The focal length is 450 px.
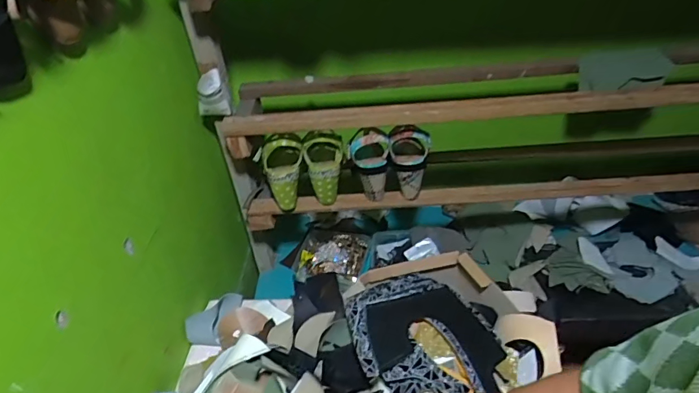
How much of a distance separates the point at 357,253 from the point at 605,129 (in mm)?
702

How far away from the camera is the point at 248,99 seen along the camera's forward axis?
100.2 cm

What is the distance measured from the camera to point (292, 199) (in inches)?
36.27

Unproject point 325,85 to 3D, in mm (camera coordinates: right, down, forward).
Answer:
(-52, -242, 987)

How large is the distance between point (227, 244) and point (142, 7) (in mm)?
541

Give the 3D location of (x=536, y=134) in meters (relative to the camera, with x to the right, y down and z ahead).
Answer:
(0.480, -0.161, 1.167)

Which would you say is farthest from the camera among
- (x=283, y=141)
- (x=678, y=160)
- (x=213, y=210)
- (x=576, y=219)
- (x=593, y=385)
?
(x=576, y=219)

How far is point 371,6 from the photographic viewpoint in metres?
1.10

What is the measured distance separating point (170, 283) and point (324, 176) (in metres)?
0.34

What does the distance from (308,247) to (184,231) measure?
0.37 metres

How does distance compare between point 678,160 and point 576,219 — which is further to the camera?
point 576,219

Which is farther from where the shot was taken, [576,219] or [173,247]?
[576,219]

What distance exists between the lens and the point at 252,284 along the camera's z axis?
1142 mm

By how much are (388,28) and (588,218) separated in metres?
0.74

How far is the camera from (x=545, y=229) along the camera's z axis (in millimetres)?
1132

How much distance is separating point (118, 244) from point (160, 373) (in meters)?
0.23

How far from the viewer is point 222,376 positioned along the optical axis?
640mm

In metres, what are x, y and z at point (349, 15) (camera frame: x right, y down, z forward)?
(-0.001, -0.455, 1.140)

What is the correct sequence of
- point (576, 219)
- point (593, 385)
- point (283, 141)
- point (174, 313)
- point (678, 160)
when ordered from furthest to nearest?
point (576, 219) > point (678, 160) > point (283, 141) > point (174, 313) > point (593, 385)

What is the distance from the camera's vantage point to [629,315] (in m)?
0.97

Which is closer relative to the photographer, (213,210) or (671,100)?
(671,100)

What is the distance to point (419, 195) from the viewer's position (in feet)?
3.08

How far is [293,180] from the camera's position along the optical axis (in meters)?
0.89
